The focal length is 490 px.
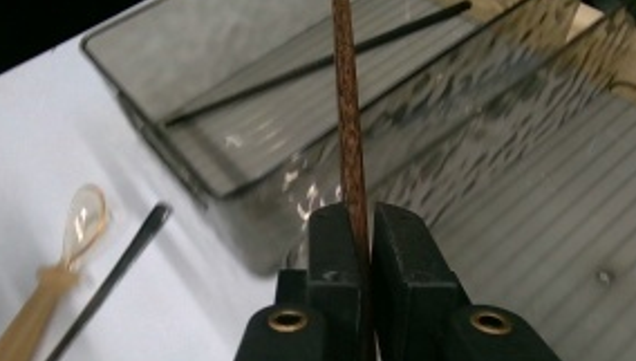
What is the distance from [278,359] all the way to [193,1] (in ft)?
0.943

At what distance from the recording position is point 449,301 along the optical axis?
0.071 metres

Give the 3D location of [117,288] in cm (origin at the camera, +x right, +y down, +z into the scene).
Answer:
(-11.0, 5.9, 26.3)

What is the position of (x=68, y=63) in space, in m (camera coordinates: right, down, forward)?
(-0.199, -0.093, 0.389)

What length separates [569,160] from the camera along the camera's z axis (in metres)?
0.279

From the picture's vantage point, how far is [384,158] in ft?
0.830

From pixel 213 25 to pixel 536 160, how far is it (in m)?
0.218

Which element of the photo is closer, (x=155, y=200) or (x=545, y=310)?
(x=545, y=310)

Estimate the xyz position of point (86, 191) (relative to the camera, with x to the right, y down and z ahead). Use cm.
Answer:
(-14.7, 0.7, 30.6)

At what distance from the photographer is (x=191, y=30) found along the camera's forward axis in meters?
0.314

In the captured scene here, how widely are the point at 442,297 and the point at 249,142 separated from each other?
25.5 cm

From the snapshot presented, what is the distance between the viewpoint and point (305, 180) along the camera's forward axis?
0.718ft

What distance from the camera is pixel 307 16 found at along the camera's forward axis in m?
0.372

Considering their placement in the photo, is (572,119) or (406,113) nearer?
(406,113)

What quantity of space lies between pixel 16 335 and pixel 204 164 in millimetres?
138

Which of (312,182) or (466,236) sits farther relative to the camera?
(466,236)

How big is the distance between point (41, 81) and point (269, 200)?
0.273 metres

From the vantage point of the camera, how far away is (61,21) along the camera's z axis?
17.53 inches

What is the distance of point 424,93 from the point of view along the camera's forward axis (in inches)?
9.52

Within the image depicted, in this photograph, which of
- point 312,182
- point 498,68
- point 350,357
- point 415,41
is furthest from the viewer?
point 415,41

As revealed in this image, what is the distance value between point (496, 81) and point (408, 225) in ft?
0.737

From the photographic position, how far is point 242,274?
0.850ft

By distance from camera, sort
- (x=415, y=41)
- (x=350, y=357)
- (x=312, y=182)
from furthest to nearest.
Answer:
(x=415, y=41)
(x=312, y=182)
(x=350, y=357)
